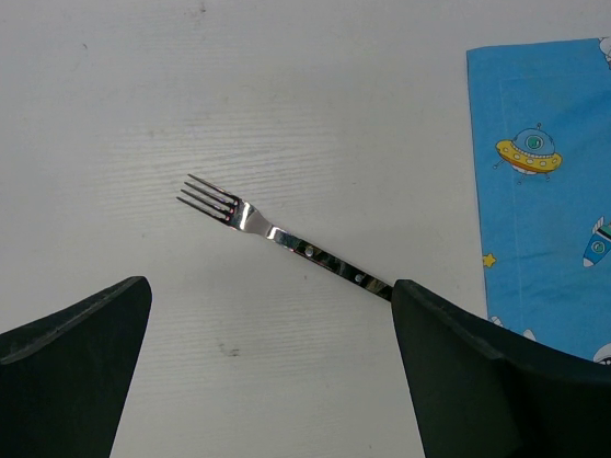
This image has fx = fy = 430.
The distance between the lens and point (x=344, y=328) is 0.355 meters.
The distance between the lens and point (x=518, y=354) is 0.082 meters.
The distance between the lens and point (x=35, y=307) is 0.326 meters.
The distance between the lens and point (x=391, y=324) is 0.360 meters.
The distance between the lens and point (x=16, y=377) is 0.074 meters.
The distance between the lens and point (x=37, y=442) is 0.080 meters.
